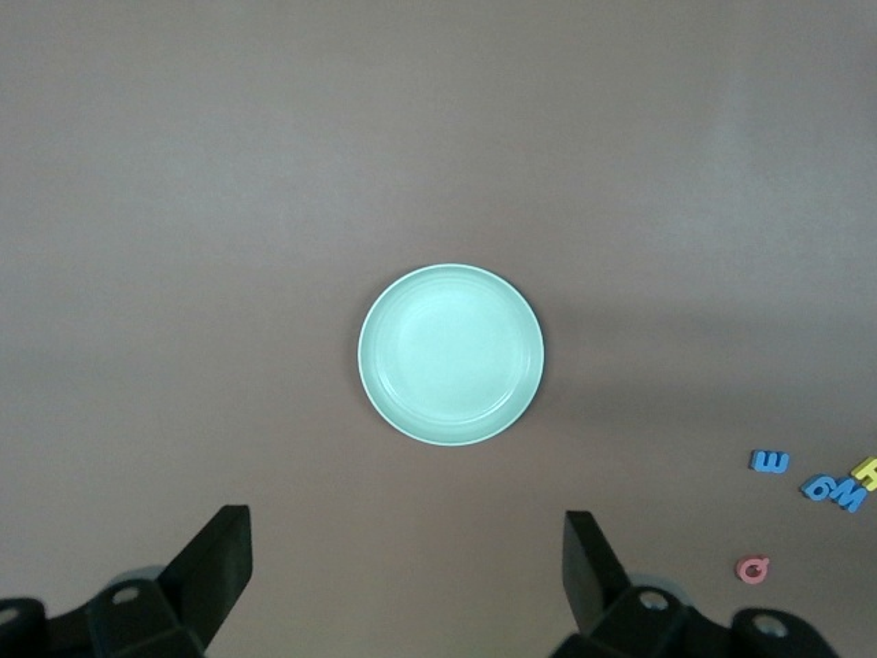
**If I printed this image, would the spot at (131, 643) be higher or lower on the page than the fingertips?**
In the image, the spot at (131, 643) appears lower than the fingertips.

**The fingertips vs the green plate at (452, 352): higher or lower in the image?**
In the image, the fingertips appear lower than the green plate at (452, 352).

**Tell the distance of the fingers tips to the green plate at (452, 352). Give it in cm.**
Something like 43.2 cm.

